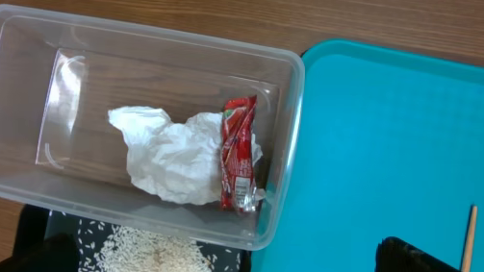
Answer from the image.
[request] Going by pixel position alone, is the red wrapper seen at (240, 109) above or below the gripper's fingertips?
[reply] above
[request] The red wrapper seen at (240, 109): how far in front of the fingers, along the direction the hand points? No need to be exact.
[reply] about 27 cm
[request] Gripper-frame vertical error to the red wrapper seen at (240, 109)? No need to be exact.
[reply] down 6 cm
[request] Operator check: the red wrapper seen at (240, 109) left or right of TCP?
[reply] right
